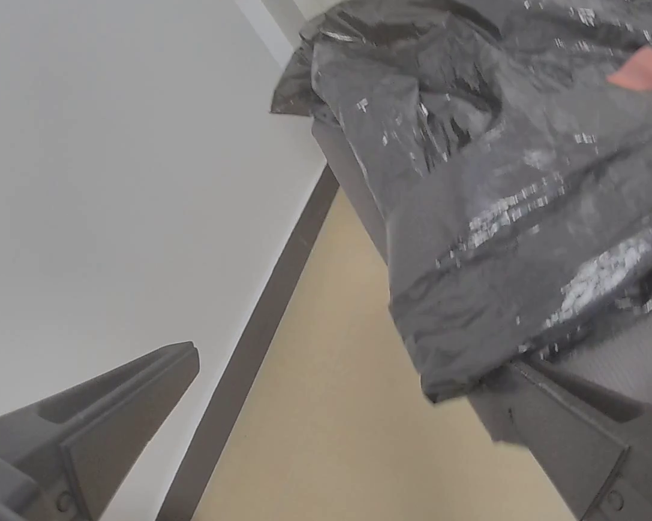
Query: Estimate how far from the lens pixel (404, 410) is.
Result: 52.7 cm
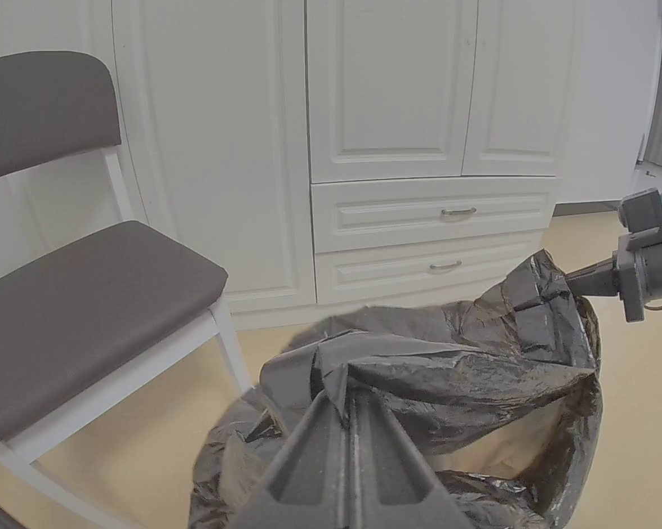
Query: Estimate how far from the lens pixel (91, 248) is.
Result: 43.6 cm
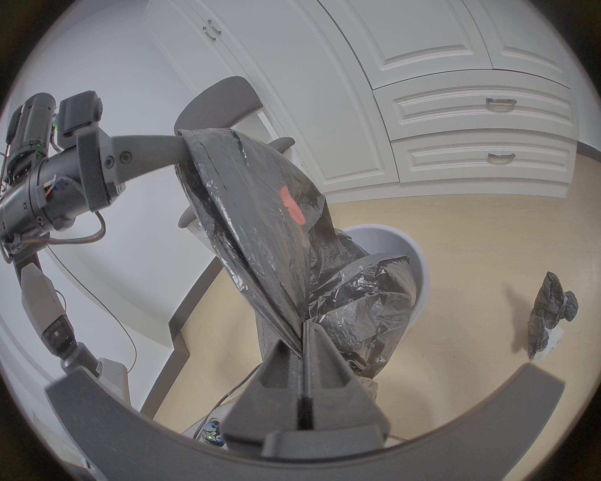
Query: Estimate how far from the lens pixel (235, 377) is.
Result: 44.7 cm
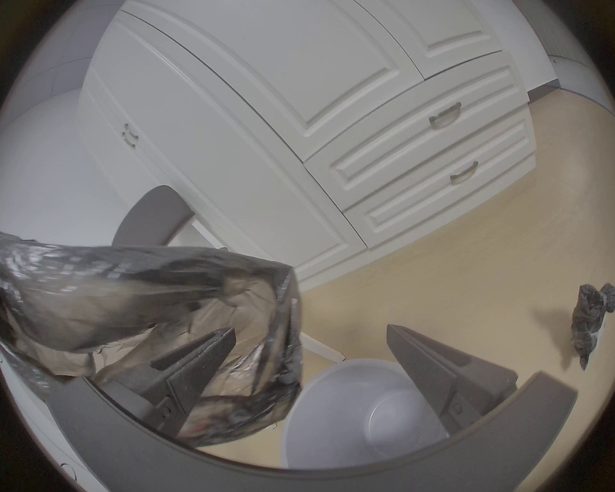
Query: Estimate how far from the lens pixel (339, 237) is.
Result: 56.9 cm
